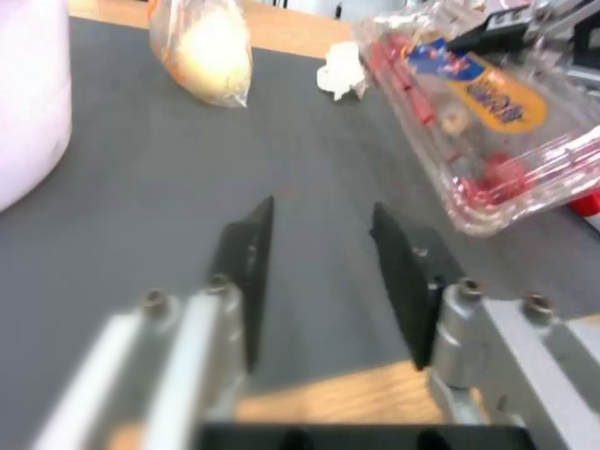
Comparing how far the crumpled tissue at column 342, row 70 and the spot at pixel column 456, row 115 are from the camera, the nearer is the spot at pixel column 456, row 115.
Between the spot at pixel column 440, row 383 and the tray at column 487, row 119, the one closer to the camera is the spot at pixel column 440, row 383.
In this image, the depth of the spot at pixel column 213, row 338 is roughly 7.1 centimeters.
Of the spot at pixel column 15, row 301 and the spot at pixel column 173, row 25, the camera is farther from the spot at pixel column 173, row 25.
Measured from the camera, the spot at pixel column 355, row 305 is 18.7 centimeters away.
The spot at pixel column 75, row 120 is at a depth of 24.6 centimeters.
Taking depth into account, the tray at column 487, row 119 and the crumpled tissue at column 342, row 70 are 20.3 centimeters apart.
